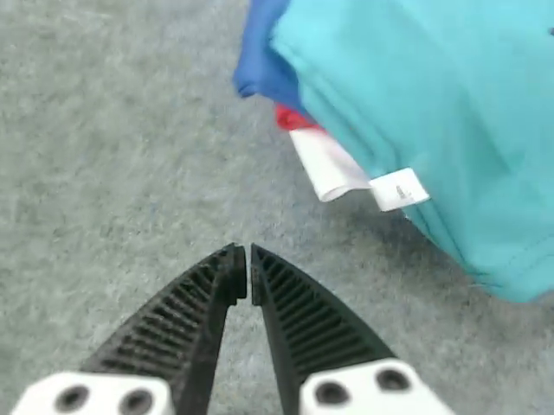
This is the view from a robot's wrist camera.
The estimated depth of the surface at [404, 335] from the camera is 0.202 m.
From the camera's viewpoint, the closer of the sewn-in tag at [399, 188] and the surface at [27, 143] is the sewn-in tag at [399, 188].
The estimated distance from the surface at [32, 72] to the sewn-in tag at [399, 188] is 0.182 m.
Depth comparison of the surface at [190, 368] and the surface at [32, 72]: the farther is the surface at [32, 72].
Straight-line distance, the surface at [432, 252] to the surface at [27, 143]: 0.211 m.
